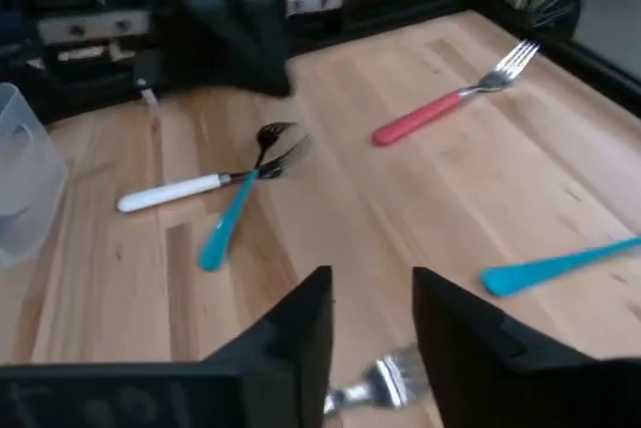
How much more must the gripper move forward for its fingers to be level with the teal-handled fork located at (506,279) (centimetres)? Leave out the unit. 12
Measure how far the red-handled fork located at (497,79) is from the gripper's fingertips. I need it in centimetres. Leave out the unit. 34
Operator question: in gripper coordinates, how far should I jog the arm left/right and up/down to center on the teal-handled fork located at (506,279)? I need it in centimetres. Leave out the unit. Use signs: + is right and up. [+9, -7]
